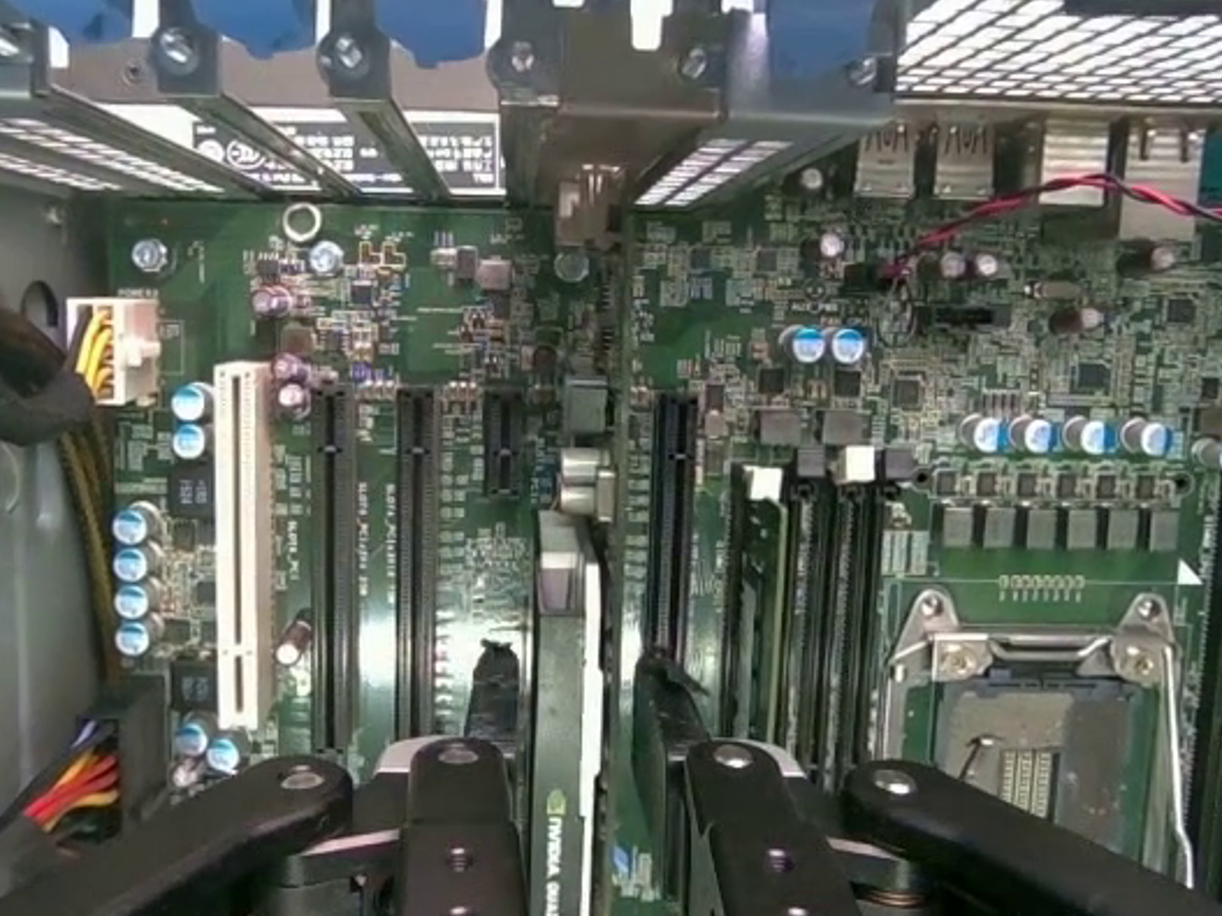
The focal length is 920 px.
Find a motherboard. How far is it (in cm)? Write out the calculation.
Position in the image: (905, 504)
Edge pixels: (123, 580), (1216, 529)
Apparent size = √((1216 - 123)² + (580 - 529)²) = 1094 px
True size ≈ 27.0 cm
Distance = focal length · true size / apparent size = 920 · 27.0 / 1094 = 22.7 cm
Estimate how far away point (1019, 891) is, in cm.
8.3
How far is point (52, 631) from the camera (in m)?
0.21
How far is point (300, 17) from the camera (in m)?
0.10
